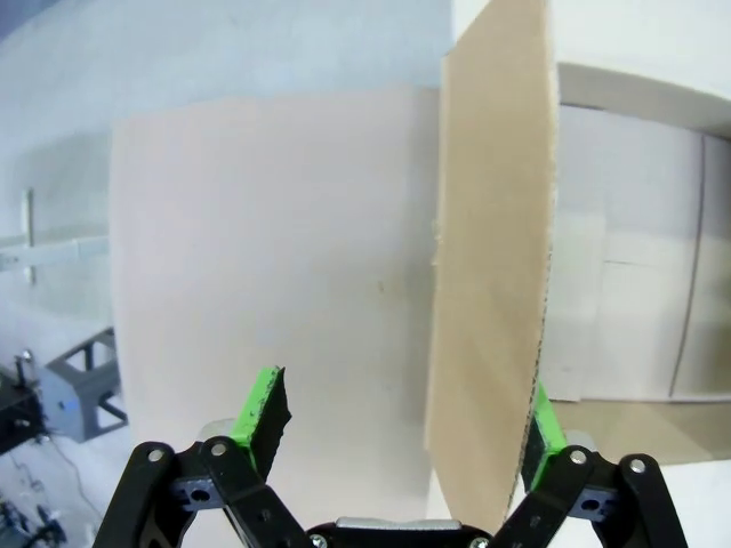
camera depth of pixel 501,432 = 12 cm
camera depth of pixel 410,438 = 37 cm
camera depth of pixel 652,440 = 25 cm
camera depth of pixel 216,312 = 39 cm
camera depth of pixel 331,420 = 38 cm
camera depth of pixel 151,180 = 39 cm
